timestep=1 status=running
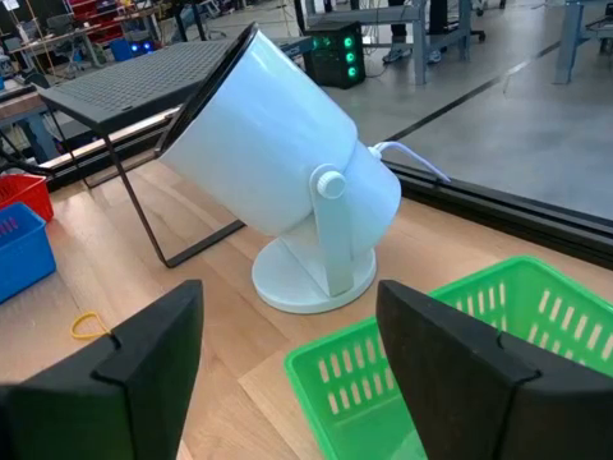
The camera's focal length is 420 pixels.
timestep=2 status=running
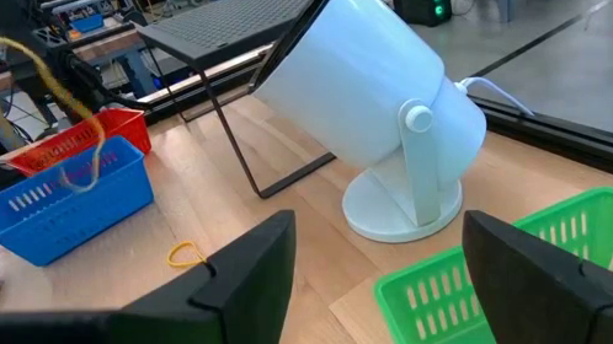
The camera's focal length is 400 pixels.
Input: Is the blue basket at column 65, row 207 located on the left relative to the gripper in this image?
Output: yes
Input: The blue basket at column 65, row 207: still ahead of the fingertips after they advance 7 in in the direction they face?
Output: yes
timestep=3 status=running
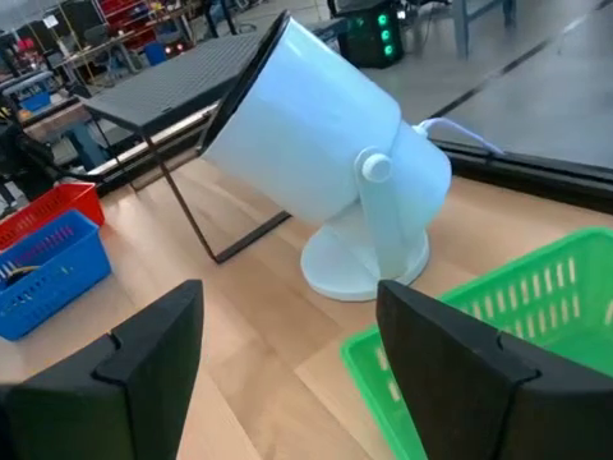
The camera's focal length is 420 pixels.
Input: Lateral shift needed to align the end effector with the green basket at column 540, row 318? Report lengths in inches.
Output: right 5.7 in
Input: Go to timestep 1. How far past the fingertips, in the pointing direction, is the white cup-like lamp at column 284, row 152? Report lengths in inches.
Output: 5.7 in
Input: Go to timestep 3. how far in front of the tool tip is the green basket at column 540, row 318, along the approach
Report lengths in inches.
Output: 3.9 in
